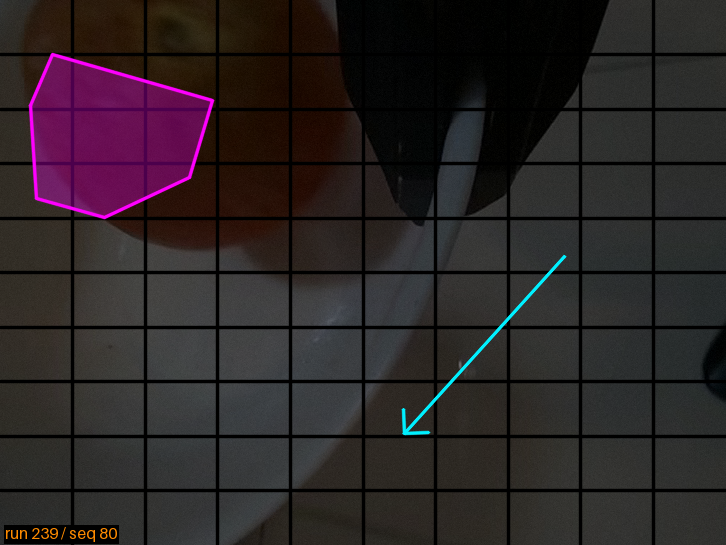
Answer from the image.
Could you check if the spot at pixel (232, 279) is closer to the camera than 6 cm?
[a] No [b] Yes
[a] No
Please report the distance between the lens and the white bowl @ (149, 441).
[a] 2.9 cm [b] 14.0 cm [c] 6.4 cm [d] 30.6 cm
[b] 14.0 cm
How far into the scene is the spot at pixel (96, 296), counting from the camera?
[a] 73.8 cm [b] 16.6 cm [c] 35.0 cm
[b] 16.6 cm
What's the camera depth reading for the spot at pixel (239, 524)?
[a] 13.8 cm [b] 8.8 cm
[b] 8.8 cm
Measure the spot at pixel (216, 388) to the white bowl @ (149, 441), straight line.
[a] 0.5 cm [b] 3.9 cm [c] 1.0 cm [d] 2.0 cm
[d] 2.0 cm
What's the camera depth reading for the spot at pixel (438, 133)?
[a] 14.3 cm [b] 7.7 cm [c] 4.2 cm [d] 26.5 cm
[b] 7.7 cm
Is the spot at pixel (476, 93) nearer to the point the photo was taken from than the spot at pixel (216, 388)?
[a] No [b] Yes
[b] Yes
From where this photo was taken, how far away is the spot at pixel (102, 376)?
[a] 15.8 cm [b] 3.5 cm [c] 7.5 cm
[a] 15.8 cm
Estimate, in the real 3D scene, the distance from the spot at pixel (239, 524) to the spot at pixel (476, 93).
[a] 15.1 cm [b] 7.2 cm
[b] 7.2 cm
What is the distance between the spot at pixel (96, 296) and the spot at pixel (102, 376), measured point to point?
2.4 cm
